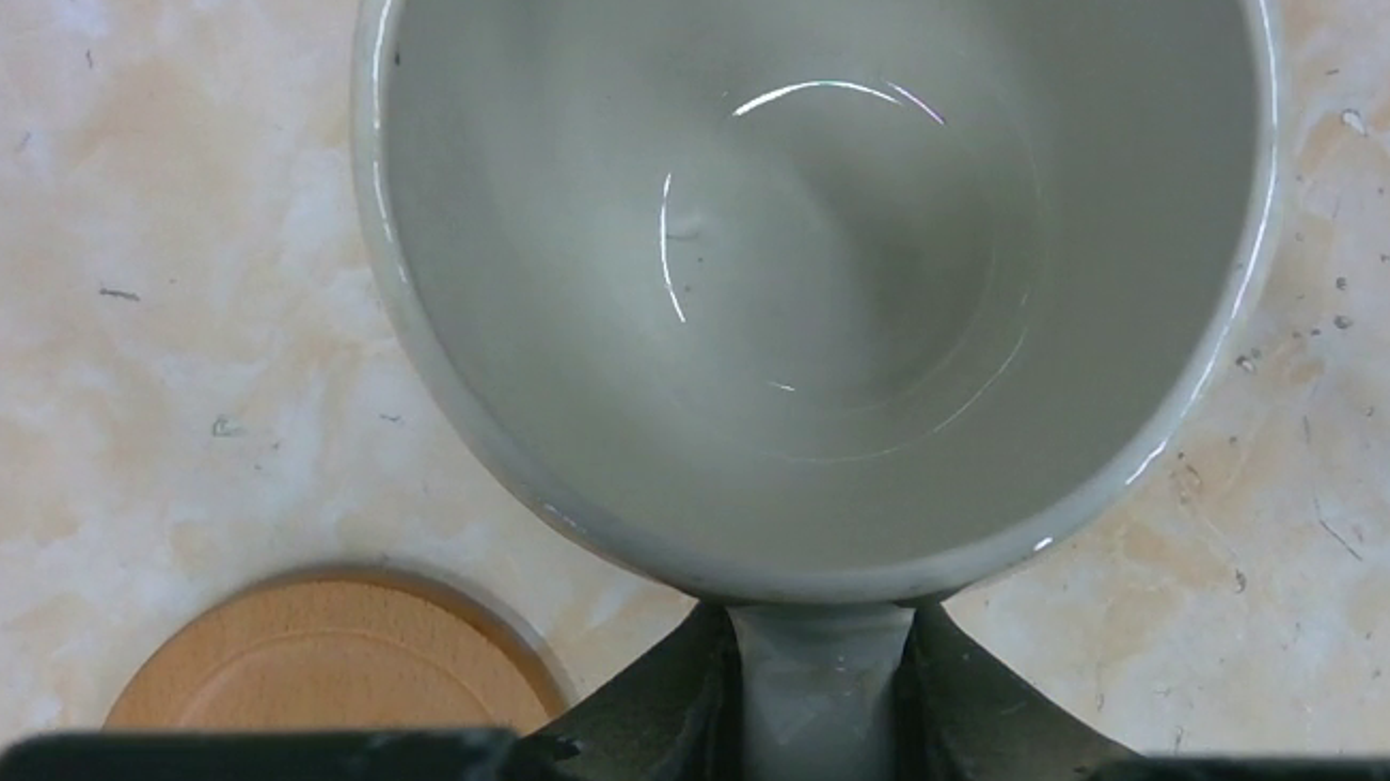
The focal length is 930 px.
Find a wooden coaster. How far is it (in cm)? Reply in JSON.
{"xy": [332, 651], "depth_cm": 16.7}
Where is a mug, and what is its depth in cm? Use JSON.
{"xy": [816, 203], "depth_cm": 15.3}
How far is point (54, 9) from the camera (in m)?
0.17
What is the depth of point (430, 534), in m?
0.17
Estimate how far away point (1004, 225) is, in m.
0.15
